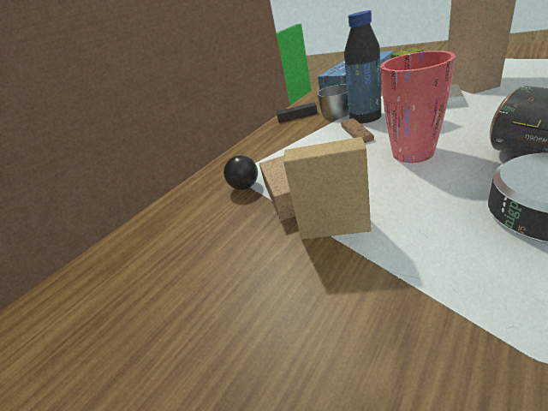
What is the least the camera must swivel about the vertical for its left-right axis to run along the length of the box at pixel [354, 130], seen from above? 81°.
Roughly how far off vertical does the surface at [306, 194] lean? 0°.
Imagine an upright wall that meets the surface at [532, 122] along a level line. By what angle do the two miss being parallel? 26°.
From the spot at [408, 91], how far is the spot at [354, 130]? 138 mm.
